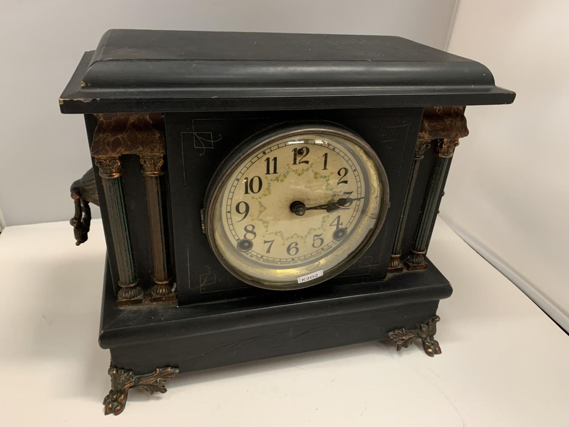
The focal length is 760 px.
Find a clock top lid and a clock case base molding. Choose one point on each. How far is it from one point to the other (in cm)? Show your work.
Clock top lid: at (271, 74), depth ≈ 60.5 cm
Clock case base molding: at (267, 322), depth ≈ 70.3 cm
Difference in the image plane ≈ 21.3 cm
Depth difference = 70.3 − 60.5 = 9.8 cm
Straight-line distance = √(difference in the image plane² + depth difference²) = √(21.3² + 9.8²) = 23.4 cm
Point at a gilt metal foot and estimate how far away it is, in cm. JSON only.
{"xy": [134, 382], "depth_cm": 69.8}
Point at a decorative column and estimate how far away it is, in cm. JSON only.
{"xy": [152, 162], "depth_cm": 62.2}
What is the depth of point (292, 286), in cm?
70.0
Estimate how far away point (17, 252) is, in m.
0.903
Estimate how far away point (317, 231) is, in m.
0.689
